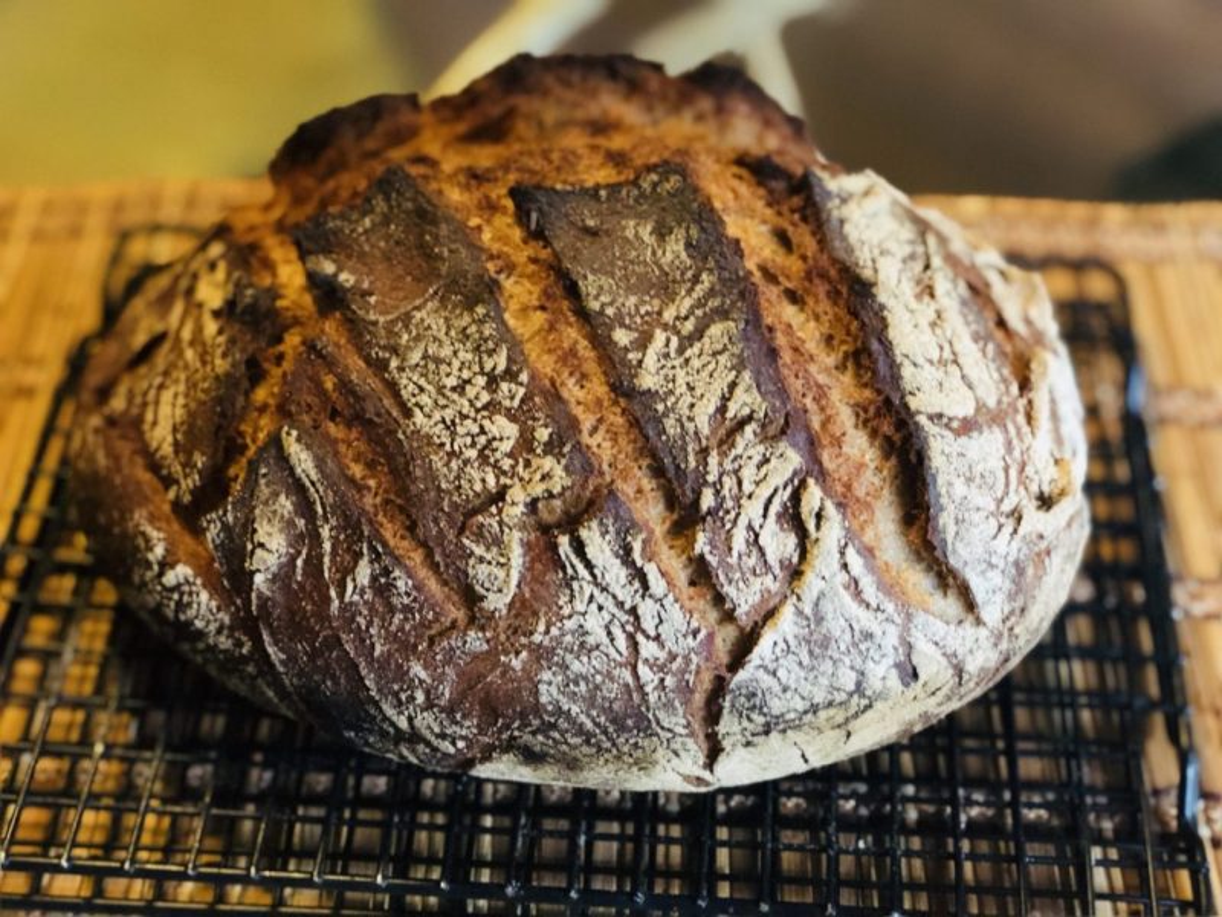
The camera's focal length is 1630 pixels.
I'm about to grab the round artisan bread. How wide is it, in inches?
9.4
